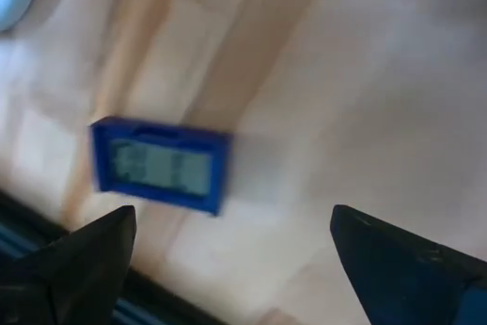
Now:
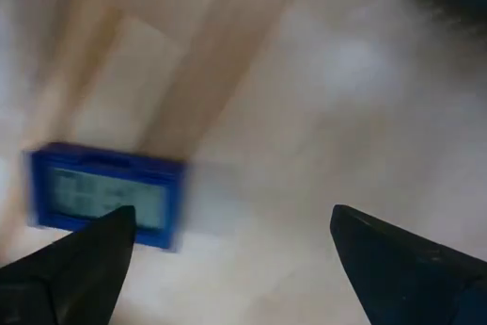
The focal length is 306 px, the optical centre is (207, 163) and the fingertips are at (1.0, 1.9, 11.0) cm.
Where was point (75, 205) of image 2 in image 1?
[132, 173]
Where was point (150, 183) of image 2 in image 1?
[197, 154]
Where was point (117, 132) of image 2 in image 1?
[166, 106]
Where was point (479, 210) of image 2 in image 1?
out of view
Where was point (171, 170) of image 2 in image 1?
[216, 142]
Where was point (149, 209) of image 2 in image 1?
[195, 177]
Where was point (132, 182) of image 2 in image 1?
[180, 152]
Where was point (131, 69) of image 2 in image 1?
[178, 47]
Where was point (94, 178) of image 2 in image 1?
[148, 149]
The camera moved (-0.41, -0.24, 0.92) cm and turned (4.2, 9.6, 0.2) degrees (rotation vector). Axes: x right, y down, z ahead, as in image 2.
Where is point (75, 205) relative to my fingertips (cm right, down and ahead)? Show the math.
Same point in image 1: (132, 173)
Lens distortion: small
With the camera's turn undone = (132, 173) rotated by (-4.2, -9.6, -0.2) degrees = (74, 197)
Disparity in y = 197 - 205 = -8 px, too small to triangulate
Estimated depth ≈ 12.4 cm
Right of the camera = (x - centre x) × depth / focal length = (75 - 207) × 12.4 / 306 = -5.3 cm
Down from the camera = (y - centre y) × depth / focal length = (205 - 163) × 12.4 / 306 = 1.7 cm
Offset = (right, down, depth) - fingertips = (-5.3, 1.7, 12.4) - (1.0, 1.9, 11.0) = (-6.3, -0.2, 1.4) cm
If I closed now, would that point be between the fingertips? no
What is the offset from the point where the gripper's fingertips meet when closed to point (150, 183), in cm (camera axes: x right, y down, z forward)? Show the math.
Same point in image 1: (197, 154)
Lens distortion: small
With the camera's turn undone = (197, 154) rotated by (-4.2, -9.6, -0.2) degrees = (145, 177)
Disparity in y = 177 - 183 = -6 px, too small to triangulate
Estimated depth ≈ 11.5 cm
Right of the camera = (x - centre x) × depth / focal length = (150 - 207) × 11.5 / 306 = -2.1 cm
Down from the camera = (y - centre y) × depth / focal length = (183 - 163) × 11.5 / 306 = 0.8 cm
Offset = (right, down, depth) - fingertips = (-2.1, 0.8, 11.5) - (1.0, 1.9, 11.0) = (-3.1, -1.1, 0.5) cm
If I closed now, would that point be between the fingertips? maybe
